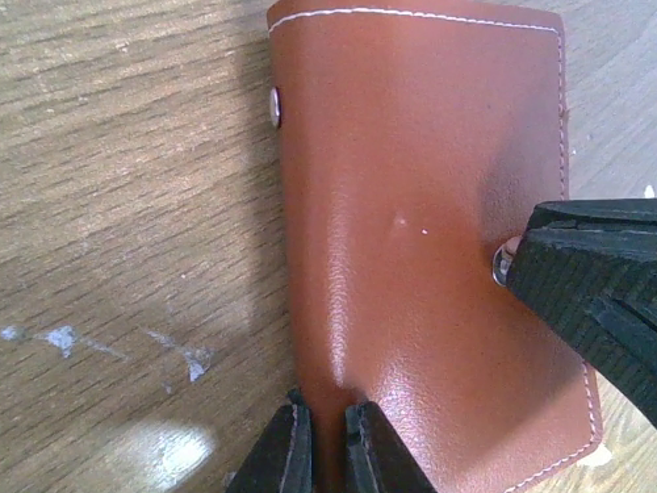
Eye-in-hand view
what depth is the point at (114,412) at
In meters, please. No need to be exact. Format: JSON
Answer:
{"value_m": 0.08}
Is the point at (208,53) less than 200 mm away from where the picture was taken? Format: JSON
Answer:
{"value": true}
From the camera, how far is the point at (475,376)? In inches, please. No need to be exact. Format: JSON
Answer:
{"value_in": 4}
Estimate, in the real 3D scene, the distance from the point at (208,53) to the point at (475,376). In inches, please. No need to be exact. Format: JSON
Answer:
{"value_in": 3}
